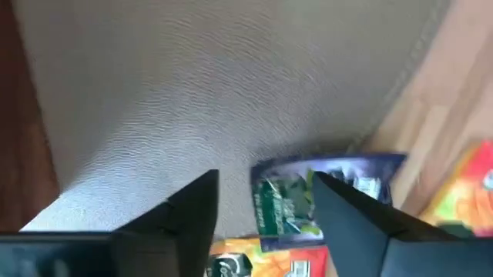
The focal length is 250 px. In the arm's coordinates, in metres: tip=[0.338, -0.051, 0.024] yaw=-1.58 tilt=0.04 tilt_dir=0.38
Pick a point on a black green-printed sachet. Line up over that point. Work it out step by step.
Black green-printed sachet: at (303, 201)
Spot straight below the gripper: (269, 171)
Offset right in the image ≈ 0.018 m
Offset up in the image ≈ -0.018 m
Image right, in the arm's axes = (cos(yaw), sin(yaw)) = (cos(-1.58), sin(-1.58)) = (-0.009, -1.000)
Image up, in the arm's axes = (-sin(yaw), cos(yaw)) = (1.000, -0.009)
Move = offset right × image right + offset up × image up = 0.018 × (-0.009, -1.000) + (-0.018) × (1.000, -0.009) = (-0.018, -0.018) m
Goal = tip + move = (0.338, -0.051) + (-0.018, -0.018) = (0.320, -0.069) m
Distance to move = √((-0.018)² + (-0.018)²) = 0.025 m
Lined up already (within 0.02 m)? 0.025 ≥ 0.02, so no
